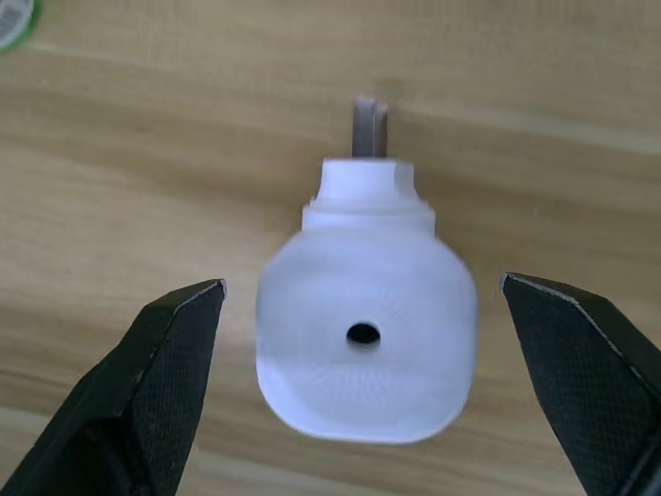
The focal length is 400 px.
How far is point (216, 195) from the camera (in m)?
0.133
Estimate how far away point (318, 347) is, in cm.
9.1
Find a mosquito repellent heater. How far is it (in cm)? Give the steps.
Pixel: (367, 342)
Edges: (263, 271), (468, 271)
Span in the image = 468 - 263 = 205 px
Actual span ≈ 4.9 cm
Depth = focal length × actual span / span in the image = 400 × 4.9 / 205 = 9.6 cm
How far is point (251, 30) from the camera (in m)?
0.123
